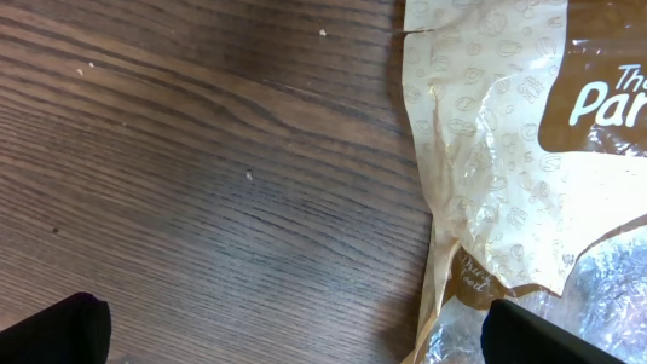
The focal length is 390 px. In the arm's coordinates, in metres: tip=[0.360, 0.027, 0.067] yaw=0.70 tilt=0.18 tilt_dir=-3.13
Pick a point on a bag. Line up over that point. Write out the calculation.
Bag: at (541, 44)
Going straight down, the gripper lands at: (313, 201)
Offset right in the picture ~ 0.066 m
Offset up in the picture ~ 0.064 m
Picture right, in the arm's axes = (cos(yaw), sin(yaw)) = (cos(0.70), sin(0.70)) = (0.765, 0.644)
Picture up, in the arm's axes = (-sin(yaw), cos(yaw)) = (-0.644, 0.765)
Move = offset right * picture right + offset up * picture up = 0.066 * (0.765, 0.644) + 0.064 * (-0.644, 0.765) = (0.009, 0.091) m
New position = tip + move = (0.360, 0.027) + (0.009, 0.091) = (0.369, 0.118) m
Length of the move = sqrt(0.009**2 + 0.091**2) = 0.091 m
Lined up before moving (within 0.02 m)? 0.091 >= 0.02, so no
